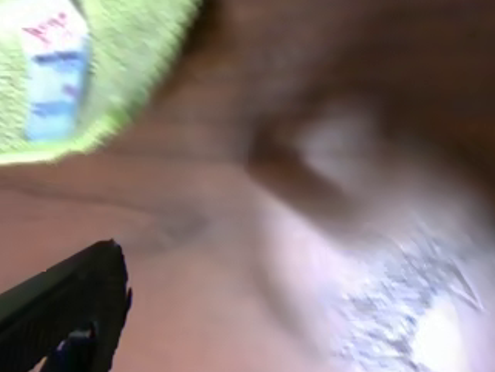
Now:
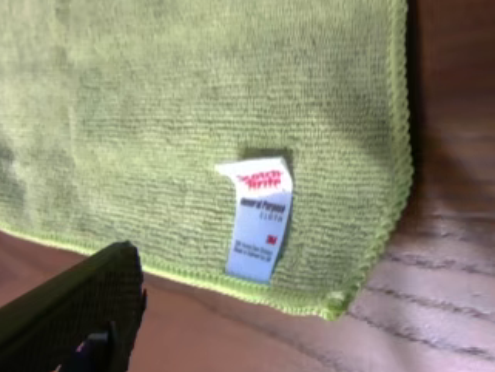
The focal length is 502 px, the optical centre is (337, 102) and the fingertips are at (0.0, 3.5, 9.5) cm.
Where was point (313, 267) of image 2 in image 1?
[106, 99]
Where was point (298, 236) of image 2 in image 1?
[96, 78]
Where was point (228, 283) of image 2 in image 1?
[30, 149]
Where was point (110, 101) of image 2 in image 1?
out of view
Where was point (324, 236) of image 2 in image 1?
[119, 68]
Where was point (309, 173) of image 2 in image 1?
[98, 7]
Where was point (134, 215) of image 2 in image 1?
out of view
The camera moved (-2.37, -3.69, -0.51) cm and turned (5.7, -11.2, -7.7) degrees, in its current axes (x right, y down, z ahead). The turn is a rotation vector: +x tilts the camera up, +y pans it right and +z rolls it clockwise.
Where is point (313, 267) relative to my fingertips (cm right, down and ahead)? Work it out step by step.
In image 1: (106, 99)
Lens distortion: small
Without the rotation = (106, 99) rotated by (-5.7, 11.2, 7.7) degrees = (215, 125)
Disparity in y = 125 − 267 = -142 px
Pixels from centre = 125 − 102 = 23 px
Depth = (focal length × move down − pixels from centre × move ahead) ÷ disparity = (502 × (-3.69) − 23 × (-0.51)) ÷ (-142) = (-1852.38 − (-11.73)) ÷ (-142) = -1840.65 ÷ (-142) = 13.0 cm
Right of the camera = (x − centre x) × depth ÷ focal length = (313 − 337) × 13.0 ÷ 502 = -0.6 cm
Down from the camera = (y − centre y) × depth ÷ focal length = (267 − 102) × 13.0 ÷ 502 = 4.3 cm
Offset = (right, down, depth) − fingertips = (-0.6, 4.3, 13.0) − (0.0, 3.5, 9.5) = (-0.6, 0.8, 3.5) cm
Would the fingertips close on that exact spot? no
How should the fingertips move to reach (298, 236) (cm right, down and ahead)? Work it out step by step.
In image 1: (96, 78)
Lens distortion: small
Without the rotation = (96, 78) rotated by (-5.7, 11.2, 7.7) degrees = (210, 104)
Disparity in y = 104 − 236 = -132 px
Pixels from centre = 104 − 102 = 2 px
Depth = (focal length × move down − pixels from centre × move ahead) ÷ disparity = (502 × (-3.69) − 2 × (-0.51)) ÷ (-132) = (-1852.38 − (-1.02)) ÷ (-132) = -1851.36 ÷ (-132) = 14.0 cm
Right of the camera = (x − centre x) × depth ÷ focal length = (298 − 337) × 14.0 ÷ 502 = -1.1 cm
Down from the camera = (y − centre y) × depth ÷ focal length = (236 − 102) × 14.0 ÷ 502 = 3.7 cm
Offset = (right, down, depth) − fingertips = (-1.1, 3.7, 14.0) − (0.0, 3.5, 9.5) = (-1.1, 0.2, 4.5) cm
Would the fingertips close on that exact spot? no
